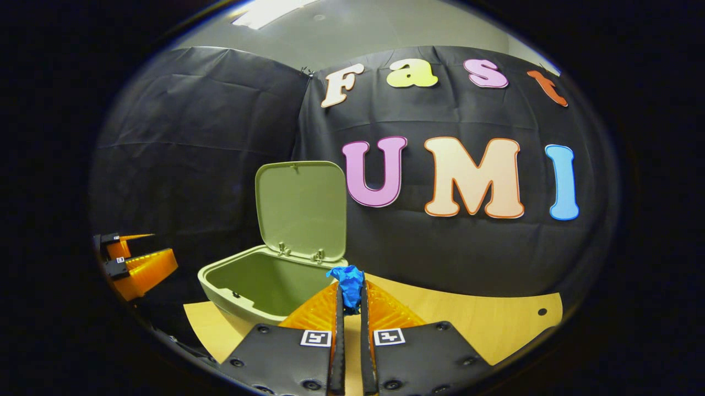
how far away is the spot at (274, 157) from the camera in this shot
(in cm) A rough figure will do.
89 cm
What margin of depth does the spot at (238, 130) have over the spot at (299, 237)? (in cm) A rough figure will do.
38 cm
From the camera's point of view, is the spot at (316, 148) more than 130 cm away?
No
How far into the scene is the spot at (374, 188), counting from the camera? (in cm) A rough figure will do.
71 cm
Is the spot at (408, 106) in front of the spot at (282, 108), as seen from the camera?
Yes
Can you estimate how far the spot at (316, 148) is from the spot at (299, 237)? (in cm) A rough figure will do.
68 cm
